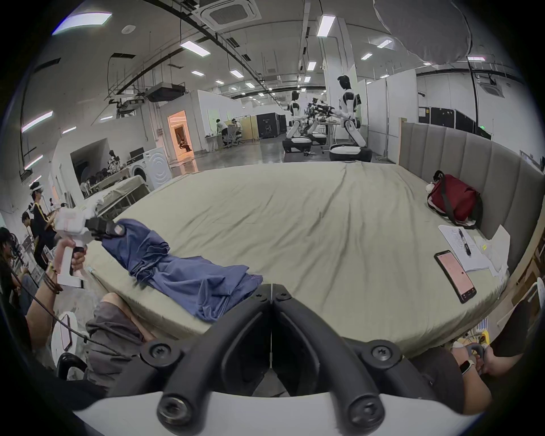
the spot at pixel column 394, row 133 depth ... 7.1 feet
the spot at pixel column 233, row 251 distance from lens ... 1.3 feet
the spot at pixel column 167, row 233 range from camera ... 1.7 feet
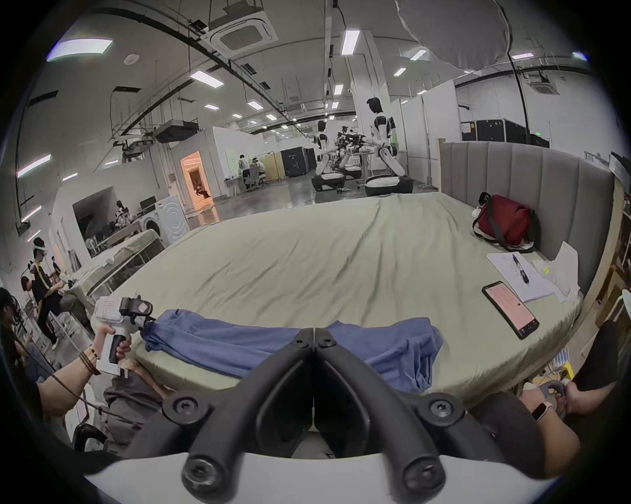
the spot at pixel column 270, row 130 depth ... 22.9 feet
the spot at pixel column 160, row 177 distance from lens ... 17.8 feet
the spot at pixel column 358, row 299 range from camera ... 1.3 feet
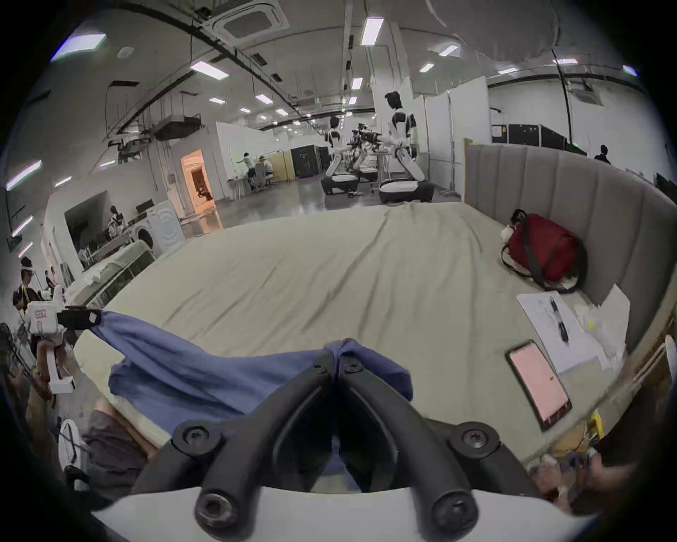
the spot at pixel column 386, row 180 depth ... 8.2 feet
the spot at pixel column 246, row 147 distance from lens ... 20.8 feet
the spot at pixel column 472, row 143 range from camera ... 2.5 feet
